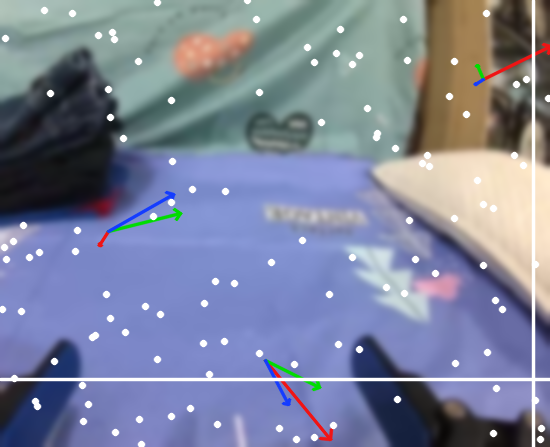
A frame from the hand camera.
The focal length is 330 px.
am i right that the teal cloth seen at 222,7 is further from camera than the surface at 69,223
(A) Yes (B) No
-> A
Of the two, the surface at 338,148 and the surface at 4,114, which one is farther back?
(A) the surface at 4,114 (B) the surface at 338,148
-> B
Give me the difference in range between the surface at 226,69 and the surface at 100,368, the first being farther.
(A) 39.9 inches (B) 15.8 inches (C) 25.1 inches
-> B
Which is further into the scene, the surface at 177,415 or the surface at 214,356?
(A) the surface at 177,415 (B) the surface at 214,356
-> B
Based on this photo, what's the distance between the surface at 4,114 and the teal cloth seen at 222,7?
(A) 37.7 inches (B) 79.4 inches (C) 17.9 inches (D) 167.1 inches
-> C
